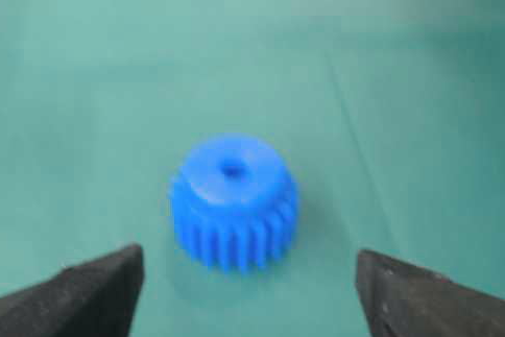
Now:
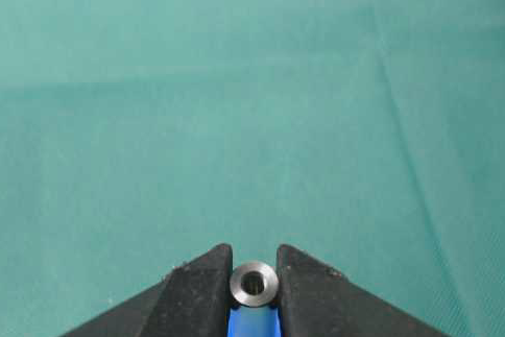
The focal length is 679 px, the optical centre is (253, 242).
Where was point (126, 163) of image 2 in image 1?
[150, 99]
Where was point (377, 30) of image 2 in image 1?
[323, 30]
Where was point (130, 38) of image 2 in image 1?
[154, 31]
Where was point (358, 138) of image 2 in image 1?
[308, 89]
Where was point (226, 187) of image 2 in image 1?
[218, 113]
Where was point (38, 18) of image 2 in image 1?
[89, 19]
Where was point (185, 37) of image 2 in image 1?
[191, 31]
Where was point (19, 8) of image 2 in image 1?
[76, 14]
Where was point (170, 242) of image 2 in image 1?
[180, 142]
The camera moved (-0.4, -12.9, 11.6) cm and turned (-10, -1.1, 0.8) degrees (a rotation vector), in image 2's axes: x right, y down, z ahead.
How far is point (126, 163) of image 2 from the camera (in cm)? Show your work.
In image 1: (150, 99)
Lens distortion: small
Without the rotation = (150, 99) rotated by (10, 1.1, -0.8) degrees = (155, -29)
Parallax in y = -29 - 163 = -192 px
Pixels from centre = -29 - 242 = -271 px
Depth = (focal length * move down - pixels from centre * move ahead) / parallax = (679 * (-12.9) - (-271) * 11.6) / (-192) = (-8759.1 - (-3143.6)) / (-192) = -5615.5 / (-192) = 29.2 cm
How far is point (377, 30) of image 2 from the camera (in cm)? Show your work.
In image 1: (323, 30)
Lens distortion: small
Without the rotation = (323, 30) rotated by (10, 1.1, -0.8) degrees = (338, -111)
Parallax in y = -111 - 30 = -141 px
Pixels from centre = -111 - 242 = -353 px
Depth = (focal length * move down - pixels from centre * move ahead) / parallax = (679 * (-12.9) - (-353) * 11.6) / (-141) = (-8759.1 - (-4094.8)) / (-141) = -4664.3 / (-141) = 33.1 cm
